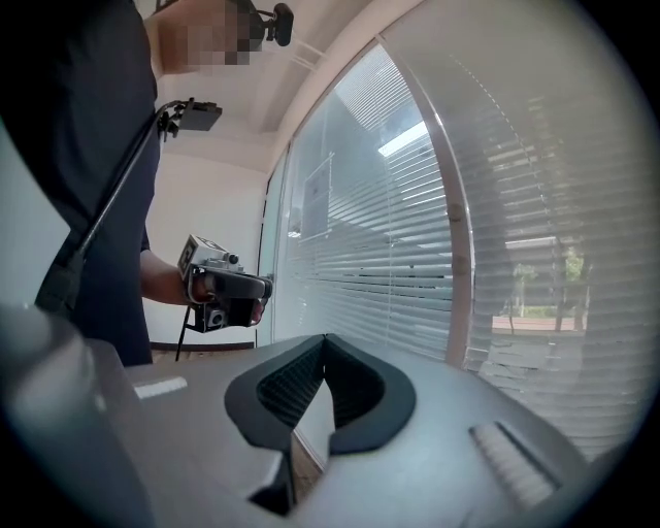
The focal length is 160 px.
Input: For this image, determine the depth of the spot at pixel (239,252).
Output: Approx. 66.0 inches
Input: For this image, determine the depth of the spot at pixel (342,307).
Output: Approx. 19.7 inches
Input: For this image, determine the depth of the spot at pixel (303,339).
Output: Approx. 3.8 inches
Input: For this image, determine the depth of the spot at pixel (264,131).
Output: Approx. 75.2 inches
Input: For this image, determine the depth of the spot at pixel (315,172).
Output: Approx. 30.4 inches
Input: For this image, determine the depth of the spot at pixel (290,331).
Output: Approx. 31.8 inches
